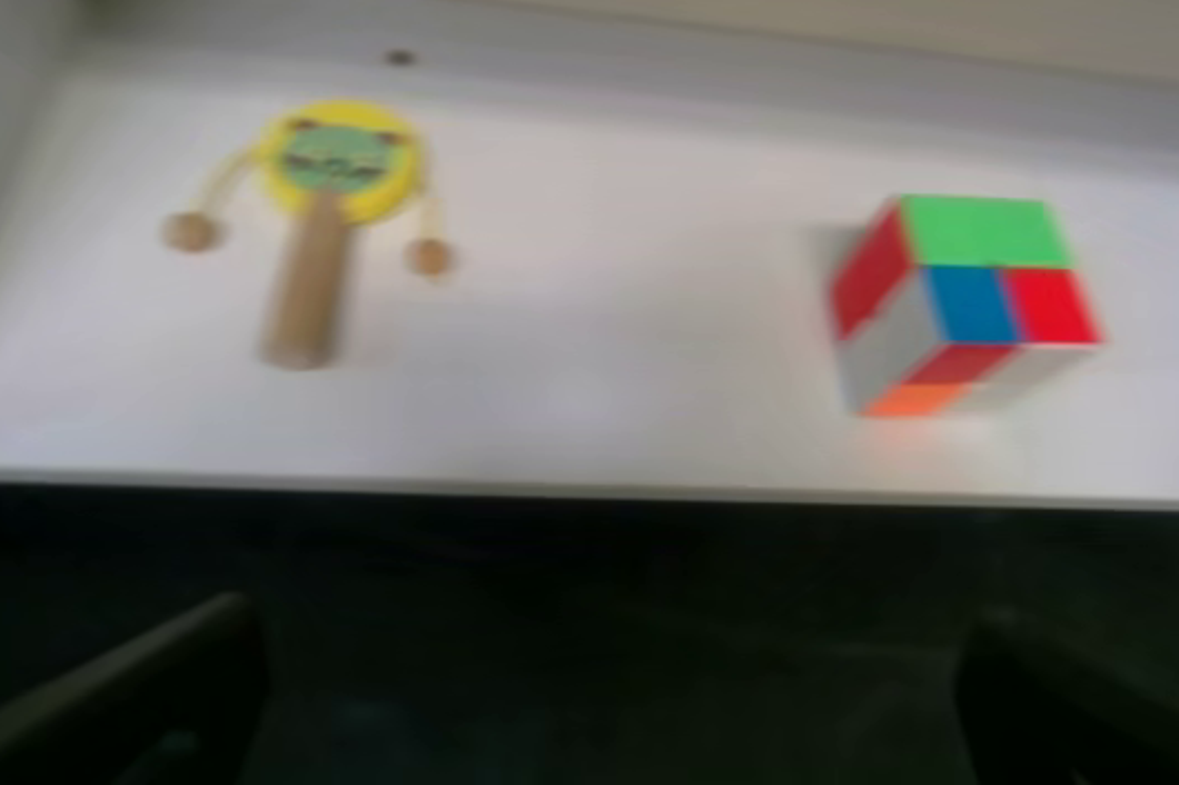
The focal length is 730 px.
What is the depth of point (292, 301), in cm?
21.0
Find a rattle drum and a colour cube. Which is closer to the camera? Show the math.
Rattle drum: at (328, 207), depth ≈ 22.5 cm
Colour cube: at (964, 303), depth ≈ 19.2 cm
Compare the depths: 19.2 < 22.5
Answer: colour cube
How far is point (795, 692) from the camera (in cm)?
27.2
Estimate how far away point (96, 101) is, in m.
0.232
